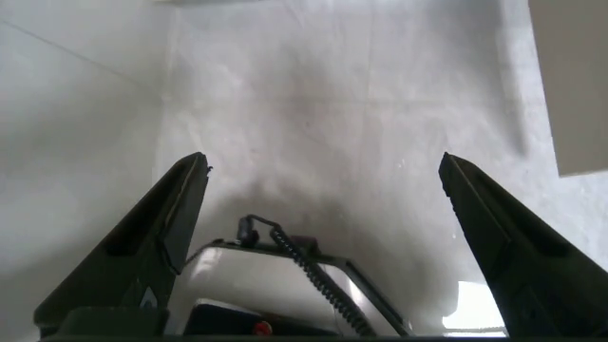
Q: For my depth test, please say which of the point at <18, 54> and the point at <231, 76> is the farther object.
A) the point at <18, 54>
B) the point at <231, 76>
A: B) the point at <231, 76>
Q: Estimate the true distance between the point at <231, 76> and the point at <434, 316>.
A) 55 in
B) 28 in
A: B) 28 in
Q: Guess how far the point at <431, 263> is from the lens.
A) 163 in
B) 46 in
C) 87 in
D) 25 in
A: D) 25 in
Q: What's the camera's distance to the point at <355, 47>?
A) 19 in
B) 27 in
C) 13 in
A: B) 27 in
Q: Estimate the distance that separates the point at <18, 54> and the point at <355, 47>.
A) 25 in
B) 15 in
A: A) 25 in
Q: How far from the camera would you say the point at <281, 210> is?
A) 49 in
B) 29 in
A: B) 29 in
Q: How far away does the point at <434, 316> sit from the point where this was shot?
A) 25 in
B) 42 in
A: A) 25 in
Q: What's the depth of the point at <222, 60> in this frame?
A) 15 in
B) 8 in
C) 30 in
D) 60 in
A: C) 30 in
